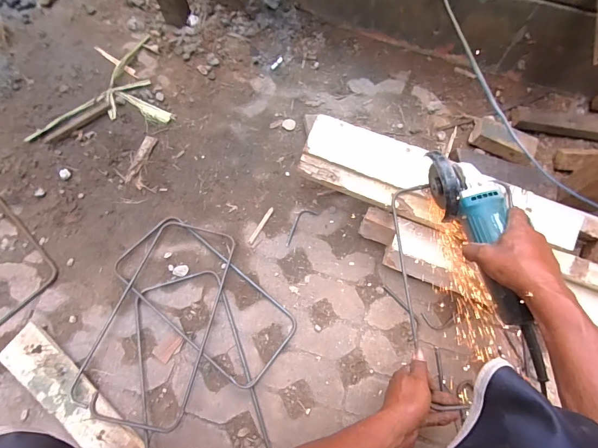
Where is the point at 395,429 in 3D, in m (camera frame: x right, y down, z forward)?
(0.120, 0.255, 0.426)

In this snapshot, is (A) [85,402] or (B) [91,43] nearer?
(A) [85,402]

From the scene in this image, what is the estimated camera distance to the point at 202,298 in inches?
26.01

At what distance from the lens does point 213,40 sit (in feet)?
2.809

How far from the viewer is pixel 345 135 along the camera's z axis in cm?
61.4

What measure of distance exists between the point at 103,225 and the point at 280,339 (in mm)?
429

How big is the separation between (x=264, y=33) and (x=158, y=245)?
22.72 inches

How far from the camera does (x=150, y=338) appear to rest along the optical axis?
63.2 cm

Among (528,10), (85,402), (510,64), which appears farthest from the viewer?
(510,64)

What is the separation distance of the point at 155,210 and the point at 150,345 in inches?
10.59

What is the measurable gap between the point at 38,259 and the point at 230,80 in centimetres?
56.7

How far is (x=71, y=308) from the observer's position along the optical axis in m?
0.652

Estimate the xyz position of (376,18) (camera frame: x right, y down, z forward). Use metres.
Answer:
(0.185, -0.488, 0.816)

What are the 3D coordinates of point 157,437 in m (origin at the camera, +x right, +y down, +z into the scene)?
(-0.242, 0.367, 0.589)

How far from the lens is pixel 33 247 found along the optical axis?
692 millimetres

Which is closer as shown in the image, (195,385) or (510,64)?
(195,385)

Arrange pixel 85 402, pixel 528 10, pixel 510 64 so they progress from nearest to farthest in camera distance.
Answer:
pixel 85 402 < pixel 528 10 < pixel 510 64

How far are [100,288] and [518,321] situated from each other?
70.5 cm

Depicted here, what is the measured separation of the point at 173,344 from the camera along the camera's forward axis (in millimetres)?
624

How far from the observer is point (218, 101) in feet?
2.664

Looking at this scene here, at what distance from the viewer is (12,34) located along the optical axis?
857 mm

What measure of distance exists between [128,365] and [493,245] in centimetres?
62.6

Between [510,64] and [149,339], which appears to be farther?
[510,64]
